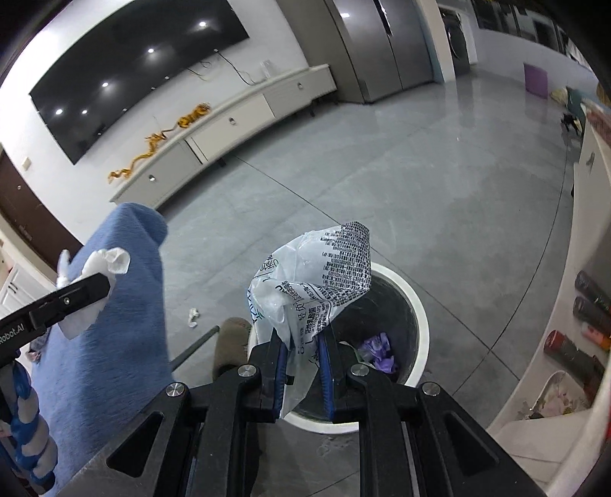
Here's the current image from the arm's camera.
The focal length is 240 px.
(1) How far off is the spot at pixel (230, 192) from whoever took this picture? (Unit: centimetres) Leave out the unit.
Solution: 125.4
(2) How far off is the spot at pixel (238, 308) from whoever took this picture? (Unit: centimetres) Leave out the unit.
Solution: 73.6
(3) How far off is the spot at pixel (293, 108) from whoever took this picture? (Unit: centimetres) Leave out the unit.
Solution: 142.5
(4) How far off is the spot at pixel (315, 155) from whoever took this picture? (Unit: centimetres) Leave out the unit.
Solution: 114.6
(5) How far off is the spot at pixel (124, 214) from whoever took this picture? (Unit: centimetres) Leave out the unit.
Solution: 36.8
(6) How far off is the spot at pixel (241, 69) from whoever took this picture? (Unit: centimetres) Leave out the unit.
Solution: 125.9
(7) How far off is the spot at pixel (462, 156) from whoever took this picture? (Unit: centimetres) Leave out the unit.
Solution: 77.2
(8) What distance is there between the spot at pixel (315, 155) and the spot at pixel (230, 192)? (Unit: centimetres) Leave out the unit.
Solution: 52.1
